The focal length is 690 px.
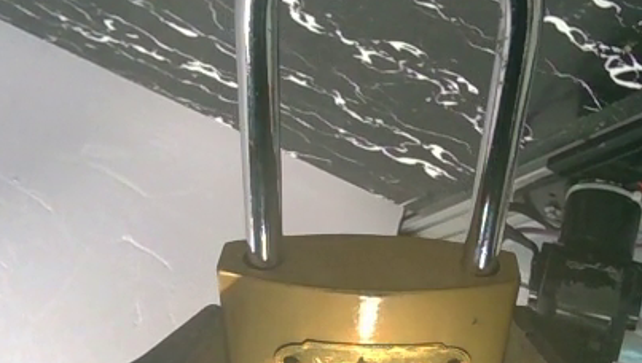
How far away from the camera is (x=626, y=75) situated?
0.435 m

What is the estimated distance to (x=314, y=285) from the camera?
0.127 metres

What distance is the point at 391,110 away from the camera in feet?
1.925

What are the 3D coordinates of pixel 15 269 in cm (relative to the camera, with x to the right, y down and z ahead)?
(-29.8, 8.8, 69.8)

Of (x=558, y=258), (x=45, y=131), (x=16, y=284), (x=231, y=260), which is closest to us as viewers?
(x=231, y=260)

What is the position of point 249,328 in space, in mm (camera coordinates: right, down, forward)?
(-14, 29, 135)

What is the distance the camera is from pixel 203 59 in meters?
0.620

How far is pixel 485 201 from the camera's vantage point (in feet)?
0.397

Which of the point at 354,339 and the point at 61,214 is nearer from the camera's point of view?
the point at 354,339

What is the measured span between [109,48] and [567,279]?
0.455 m

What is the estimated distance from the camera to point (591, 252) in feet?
1.695

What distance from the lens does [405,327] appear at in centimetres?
13.0

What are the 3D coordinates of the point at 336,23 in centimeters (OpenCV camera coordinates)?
(1.3, -11.1, 49.9)

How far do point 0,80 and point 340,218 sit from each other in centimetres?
38.0

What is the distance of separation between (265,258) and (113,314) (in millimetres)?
632

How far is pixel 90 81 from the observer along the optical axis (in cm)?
75.2

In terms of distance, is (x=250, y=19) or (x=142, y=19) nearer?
(x=250, y=19)

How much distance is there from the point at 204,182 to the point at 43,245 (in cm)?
17.6

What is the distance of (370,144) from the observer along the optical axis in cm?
66.2

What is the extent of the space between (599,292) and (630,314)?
27mm

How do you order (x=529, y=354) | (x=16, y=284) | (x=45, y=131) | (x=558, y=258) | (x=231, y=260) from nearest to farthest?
(x=529, y=354)
(x=231, y=260)
(x=558, y=258)
(x=16, y=284)
(x=45, y=131)

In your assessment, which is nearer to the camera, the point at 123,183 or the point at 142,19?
the point at 142,19

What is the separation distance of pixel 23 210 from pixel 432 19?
0.469 metres
